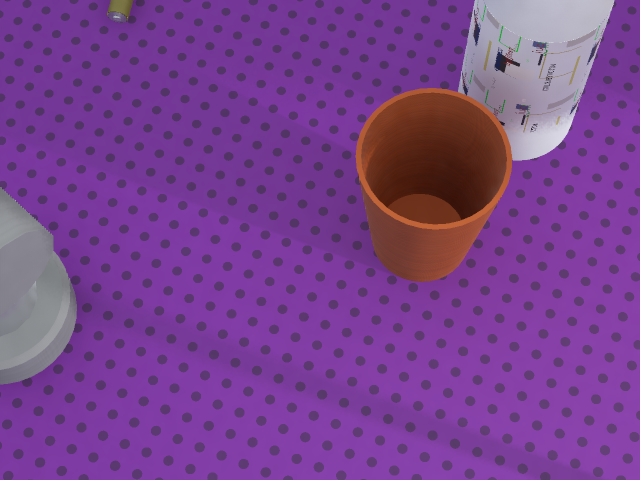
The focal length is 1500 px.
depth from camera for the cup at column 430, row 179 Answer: ~93.2 centimetres.
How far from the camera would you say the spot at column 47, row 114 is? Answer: ~97.3 centimetres.
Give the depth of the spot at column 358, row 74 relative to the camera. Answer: ~98.5 centimetres.
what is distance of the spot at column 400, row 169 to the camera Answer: ~91.6 centimetres.
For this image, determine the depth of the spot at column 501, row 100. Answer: ~89.6 centimetres.
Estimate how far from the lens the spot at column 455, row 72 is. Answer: ~98.6 centimetres.
